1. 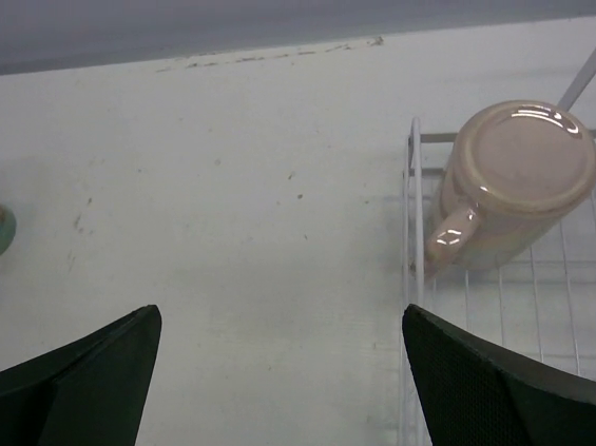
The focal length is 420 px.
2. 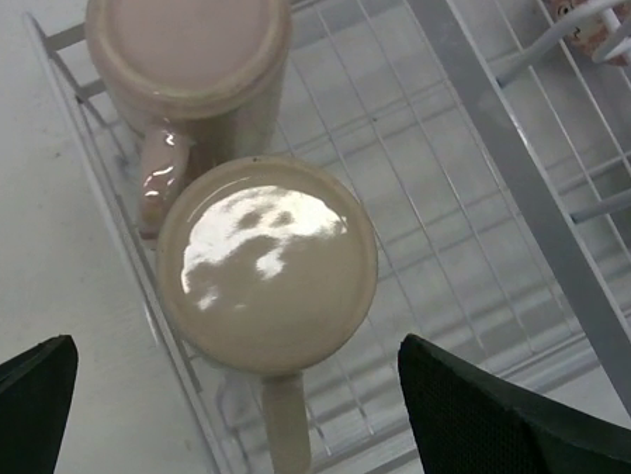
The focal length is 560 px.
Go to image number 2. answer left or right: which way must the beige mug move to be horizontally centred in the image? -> Right
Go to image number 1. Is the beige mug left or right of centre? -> Right
